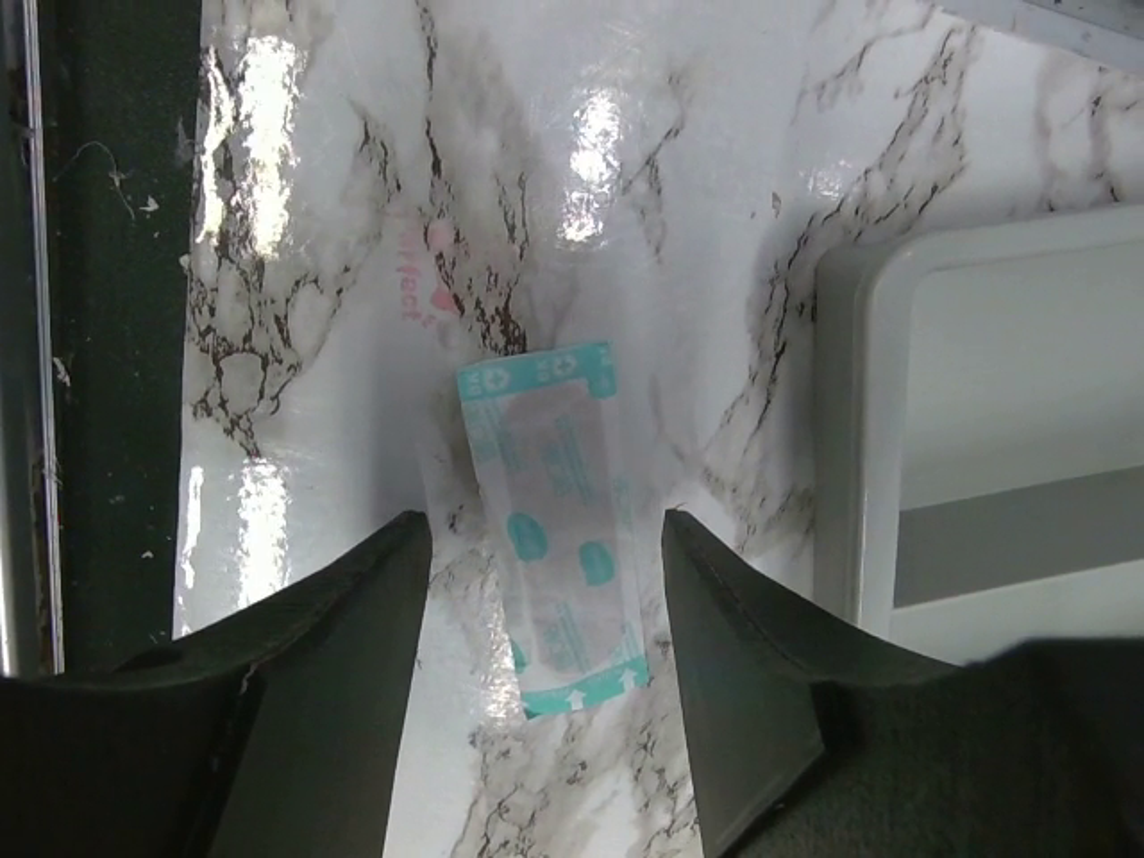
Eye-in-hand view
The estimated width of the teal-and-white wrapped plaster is 2.9cm.
